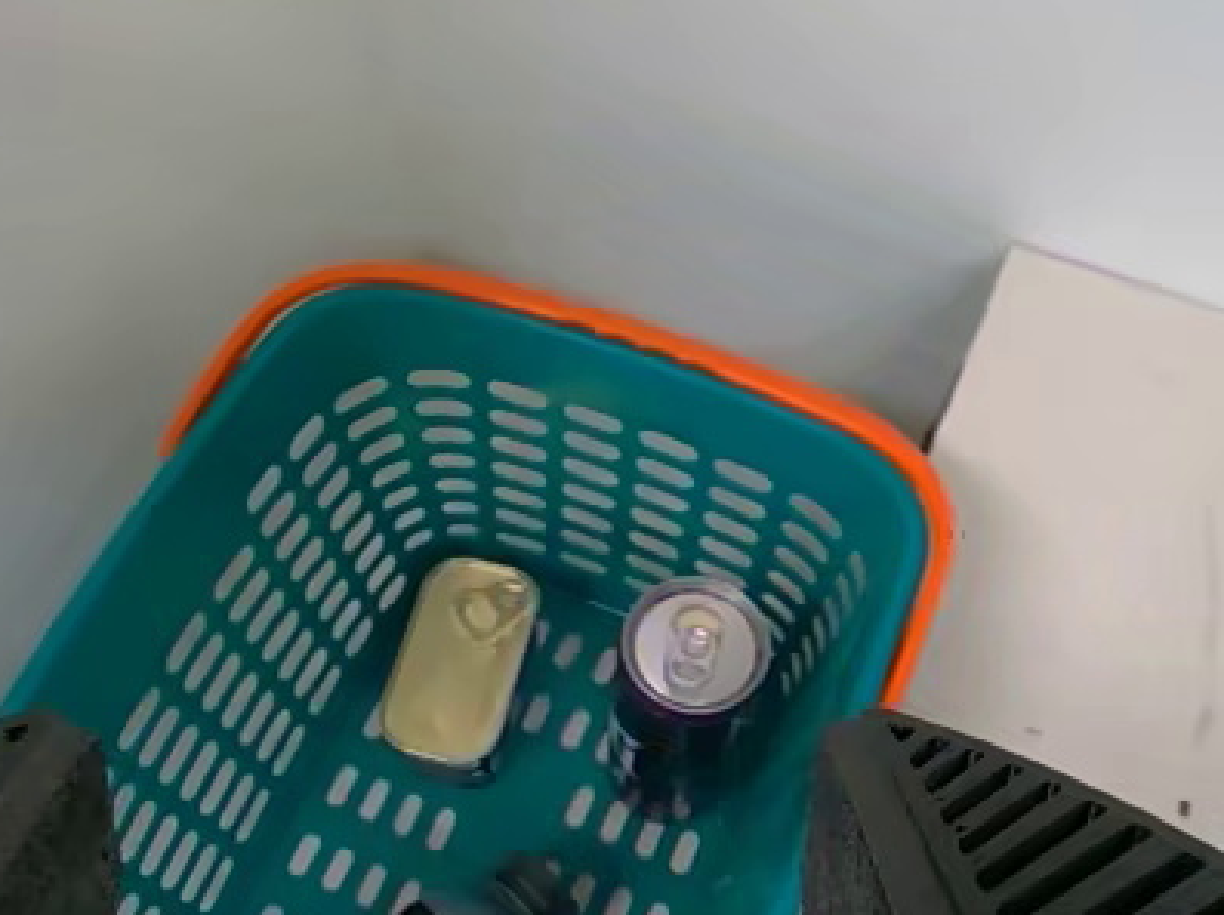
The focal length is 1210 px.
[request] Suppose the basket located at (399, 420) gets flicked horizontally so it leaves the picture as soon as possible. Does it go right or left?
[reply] Left
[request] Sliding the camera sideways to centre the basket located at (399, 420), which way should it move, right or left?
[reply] Left
